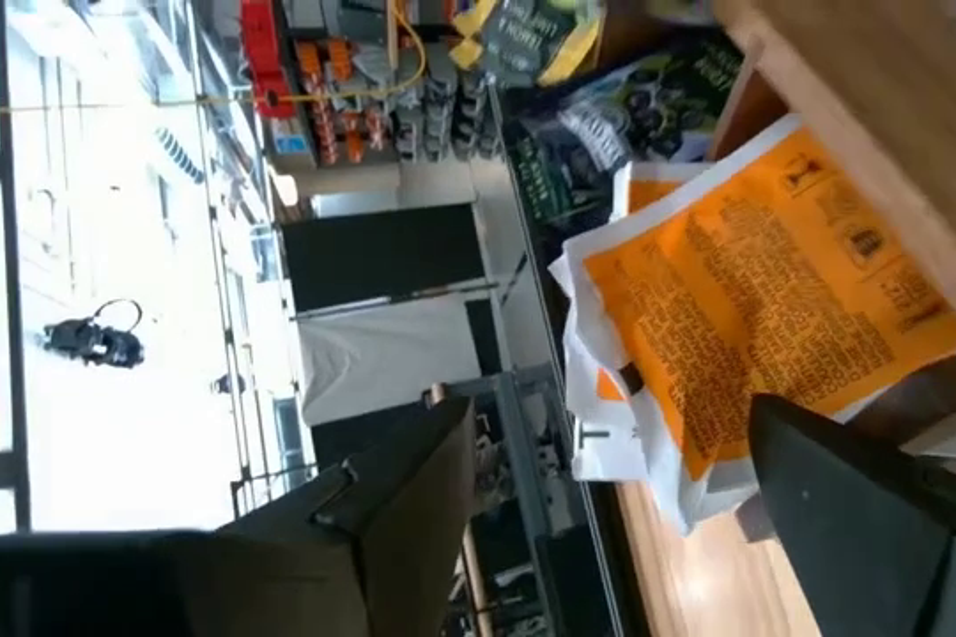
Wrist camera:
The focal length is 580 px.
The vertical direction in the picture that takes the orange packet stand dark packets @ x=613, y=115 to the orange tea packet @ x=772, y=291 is down.
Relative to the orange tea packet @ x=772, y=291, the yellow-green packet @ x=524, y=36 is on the left in the image.
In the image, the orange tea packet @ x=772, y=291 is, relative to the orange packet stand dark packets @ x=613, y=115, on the right.
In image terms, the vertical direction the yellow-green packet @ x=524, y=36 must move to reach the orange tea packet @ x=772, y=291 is down.
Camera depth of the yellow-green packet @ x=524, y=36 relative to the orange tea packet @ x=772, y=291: farther.
